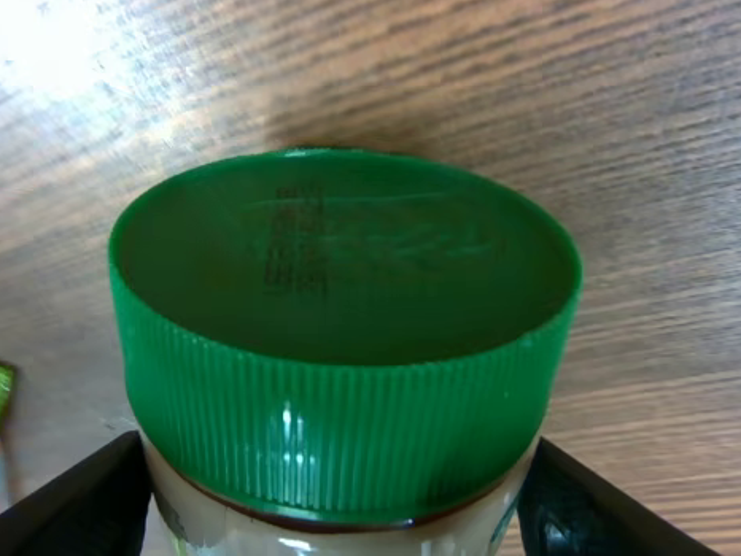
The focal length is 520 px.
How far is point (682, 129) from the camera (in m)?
0.094
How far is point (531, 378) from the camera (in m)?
0.066
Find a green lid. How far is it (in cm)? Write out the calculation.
Location: (347, 283)
Edges: (117, 309), (557, 362)
Span in the image = sqrt((557 - 117)**2 + (362 - 309)**2) = 443 px
Actual span ~ 5.9 cm
Depth = focal length * actual span / span in the image = 520 * 5.9 / 443 = 6.9 cm
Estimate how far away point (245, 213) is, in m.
0.079
